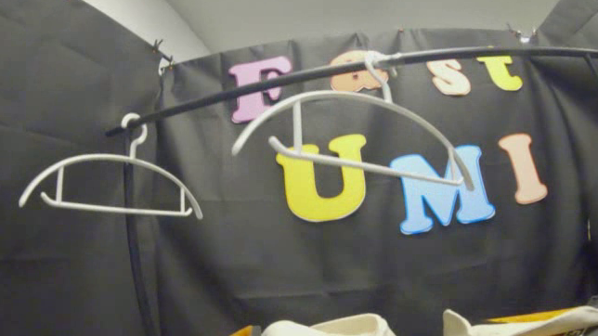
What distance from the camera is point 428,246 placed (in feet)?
2.72

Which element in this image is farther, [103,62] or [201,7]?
[201,7]

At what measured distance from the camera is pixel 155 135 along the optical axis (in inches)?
43.40

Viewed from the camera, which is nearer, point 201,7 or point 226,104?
point 226,104

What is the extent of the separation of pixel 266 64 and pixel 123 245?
3.287ft

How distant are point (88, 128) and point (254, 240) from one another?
0.71 metres

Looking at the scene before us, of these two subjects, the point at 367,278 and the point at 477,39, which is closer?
the point at 367,278

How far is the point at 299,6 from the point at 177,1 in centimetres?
108.4

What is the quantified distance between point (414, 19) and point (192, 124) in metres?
2.53

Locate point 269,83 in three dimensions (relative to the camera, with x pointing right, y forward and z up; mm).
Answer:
(-42, 429, 146)

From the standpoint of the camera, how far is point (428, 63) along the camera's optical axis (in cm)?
106.6

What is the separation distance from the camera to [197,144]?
1080 millimetres

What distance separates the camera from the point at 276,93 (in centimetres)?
114.5

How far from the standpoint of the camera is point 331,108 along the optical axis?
3.569 feet

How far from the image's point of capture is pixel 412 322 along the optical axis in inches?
29.61

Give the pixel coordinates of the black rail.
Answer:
[303, 75]

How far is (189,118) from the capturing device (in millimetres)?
1137

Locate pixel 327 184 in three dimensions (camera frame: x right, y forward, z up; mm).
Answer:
(93, 958, -59)
